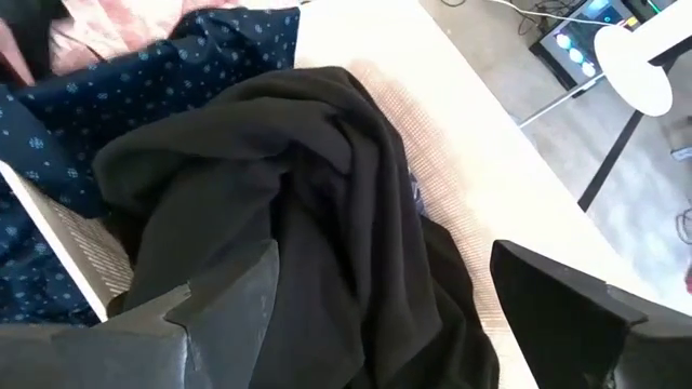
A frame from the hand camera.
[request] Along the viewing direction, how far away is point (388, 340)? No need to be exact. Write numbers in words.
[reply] twenty-five centimetres
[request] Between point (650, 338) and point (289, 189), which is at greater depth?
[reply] point (289, 189)
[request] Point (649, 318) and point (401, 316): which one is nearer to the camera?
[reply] point (649, 318)
